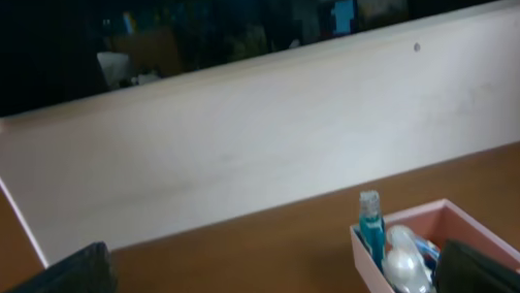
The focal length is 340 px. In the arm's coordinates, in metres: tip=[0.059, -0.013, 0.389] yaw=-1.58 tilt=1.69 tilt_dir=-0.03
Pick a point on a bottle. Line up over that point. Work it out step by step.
Bottle: at (405, 277)
Going straight down, the gripper lands: below the picture
Offset right in the picture ≈ 0.124 m
Offset up in the picture ≈ 0.281 m
Picture right, in the arm's axes = (cos(yaw), sin(yaw)) = (cos(-1.58), sin(-1.58)) = (-0.009, -1.000)
Picture up, in the arm's axes = (-sin(yaw), cos(yaw)) = (1.000, -0.009)
Move = offset right × picture right + offset up × picture up = 0.124 × (-0.009, -1.000) + 0.281 × (1.000, -0.009) = (0.280, -0.127) m
Target = tip + move = (0.059, -0.013) + (0.280, -0.127) = (0.339, -0.140) m
Length of the move = √(0.280² + (-0.127)²) = 0.307 m
Lined up to begin with (within 0.02 m)? 0.307 ≥ 0.02, so no
